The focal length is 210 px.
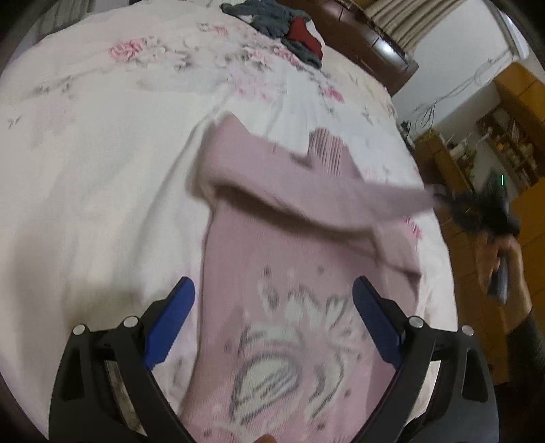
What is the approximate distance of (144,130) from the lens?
211 millimetres

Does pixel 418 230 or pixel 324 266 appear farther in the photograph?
pixel 418 230

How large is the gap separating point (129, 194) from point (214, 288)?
5.09 inches

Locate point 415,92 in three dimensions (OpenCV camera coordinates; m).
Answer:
(1.352, -1.261, 1.358)

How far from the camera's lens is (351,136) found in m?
0.566

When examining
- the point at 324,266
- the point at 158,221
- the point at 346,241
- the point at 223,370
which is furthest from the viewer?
the point at 346,241

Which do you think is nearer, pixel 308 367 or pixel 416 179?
pixel 308 367

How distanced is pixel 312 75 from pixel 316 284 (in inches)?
31.06

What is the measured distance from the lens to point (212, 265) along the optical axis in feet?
0.650

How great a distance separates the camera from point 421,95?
1363 millimetres

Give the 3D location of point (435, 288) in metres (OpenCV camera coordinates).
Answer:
(0.476, 0.190, 0.456)

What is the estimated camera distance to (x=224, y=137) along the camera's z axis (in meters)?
0.263

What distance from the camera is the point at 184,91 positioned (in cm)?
28.6

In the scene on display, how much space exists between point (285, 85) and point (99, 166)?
541 millimetres

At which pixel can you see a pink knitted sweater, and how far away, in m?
(272, 258), 0.244 m

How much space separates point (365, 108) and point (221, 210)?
3.133 feet

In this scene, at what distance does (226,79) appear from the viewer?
372 mm

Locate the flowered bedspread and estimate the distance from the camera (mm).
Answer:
(102, 170), 161 mm

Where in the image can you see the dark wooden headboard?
(374, 44)

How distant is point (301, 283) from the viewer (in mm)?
251
